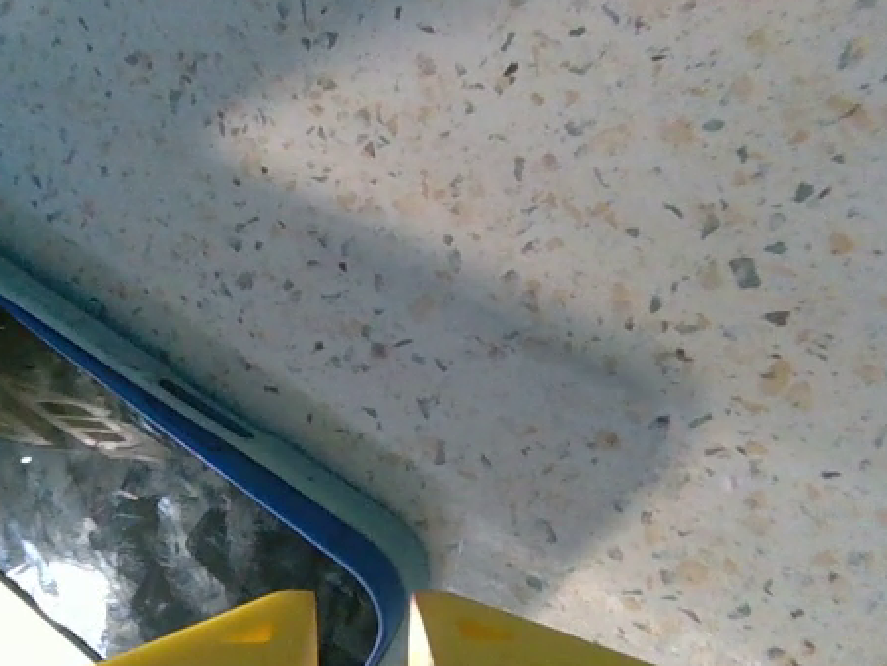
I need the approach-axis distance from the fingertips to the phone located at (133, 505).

About 0.062m

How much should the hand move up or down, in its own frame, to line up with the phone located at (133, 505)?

0.030m down

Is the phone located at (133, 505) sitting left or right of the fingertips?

Left

